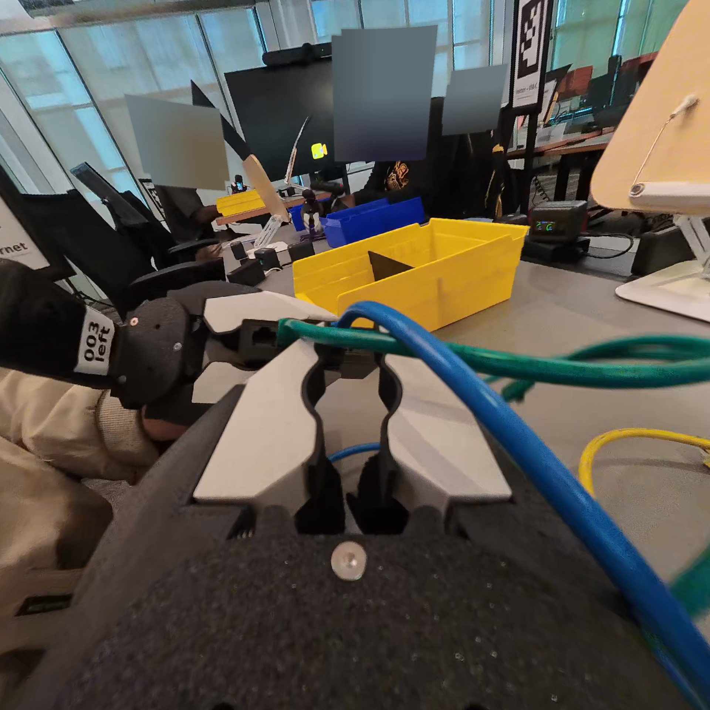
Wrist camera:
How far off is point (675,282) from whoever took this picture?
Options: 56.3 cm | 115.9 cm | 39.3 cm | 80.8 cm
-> 39.3 cm
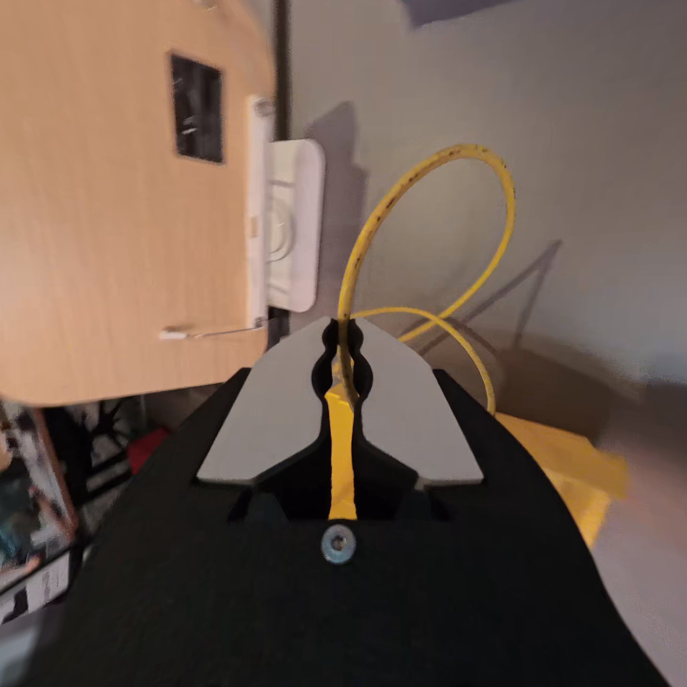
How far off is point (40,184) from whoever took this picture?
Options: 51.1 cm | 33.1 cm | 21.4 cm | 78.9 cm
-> 21.4 cm
